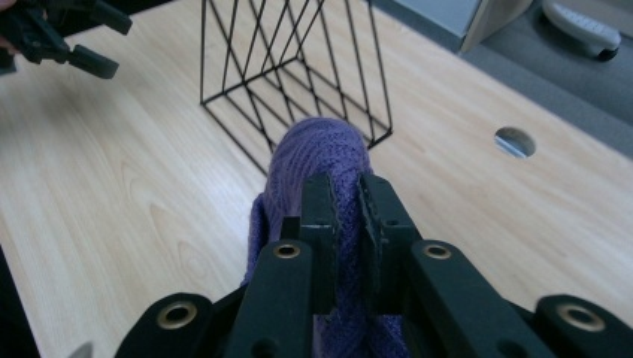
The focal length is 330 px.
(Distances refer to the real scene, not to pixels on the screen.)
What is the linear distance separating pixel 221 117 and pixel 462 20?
1.357 metres

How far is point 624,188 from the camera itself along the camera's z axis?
36.8 centimetres

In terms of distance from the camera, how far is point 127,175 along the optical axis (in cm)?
35.7

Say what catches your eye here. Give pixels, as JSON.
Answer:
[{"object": "purple knit", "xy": [321, 160]}]

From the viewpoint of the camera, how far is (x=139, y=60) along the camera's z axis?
46.6cm

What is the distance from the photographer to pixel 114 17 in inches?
15.14

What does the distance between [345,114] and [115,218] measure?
0.925 ft

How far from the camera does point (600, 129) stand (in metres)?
1.224

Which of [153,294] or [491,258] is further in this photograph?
[491,258]

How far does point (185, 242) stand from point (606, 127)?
1558 millimetres

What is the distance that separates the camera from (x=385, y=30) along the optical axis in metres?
0.528

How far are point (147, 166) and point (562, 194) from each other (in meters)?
0.467

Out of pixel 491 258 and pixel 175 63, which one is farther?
pixel 175 63

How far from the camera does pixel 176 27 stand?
0.515 metres

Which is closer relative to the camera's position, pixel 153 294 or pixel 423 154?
pixel 153 294

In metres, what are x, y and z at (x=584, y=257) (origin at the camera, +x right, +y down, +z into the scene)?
(0.267, 0.078, 0.321)

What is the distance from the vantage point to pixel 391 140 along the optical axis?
39.7cm

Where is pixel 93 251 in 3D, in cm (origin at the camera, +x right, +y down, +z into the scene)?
(-21.3, 7.0, 30.7)
